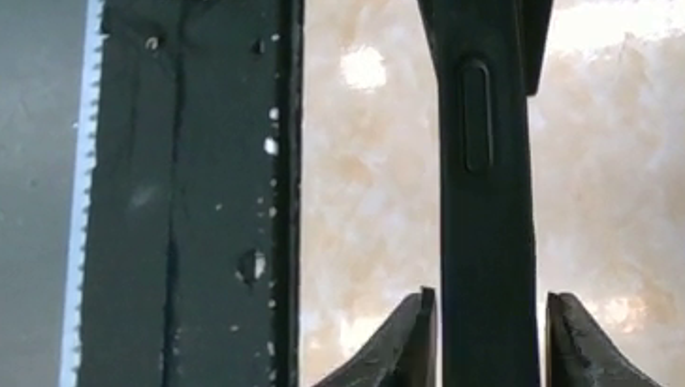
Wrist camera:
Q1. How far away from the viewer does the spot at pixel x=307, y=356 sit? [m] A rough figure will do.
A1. 0.42 meters

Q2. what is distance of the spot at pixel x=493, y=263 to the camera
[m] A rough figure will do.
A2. 0.10 meters

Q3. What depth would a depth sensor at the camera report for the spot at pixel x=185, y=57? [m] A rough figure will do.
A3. 0.49 meters

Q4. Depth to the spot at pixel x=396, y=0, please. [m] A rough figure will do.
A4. 0.44 meters

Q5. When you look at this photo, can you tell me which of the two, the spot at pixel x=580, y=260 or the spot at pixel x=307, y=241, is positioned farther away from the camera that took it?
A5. The spot at pixel x=307, y=241

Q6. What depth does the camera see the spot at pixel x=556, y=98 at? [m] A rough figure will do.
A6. 0.39 meters

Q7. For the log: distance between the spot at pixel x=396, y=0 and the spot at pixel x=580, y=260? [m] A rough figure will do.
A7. 0.17 meters

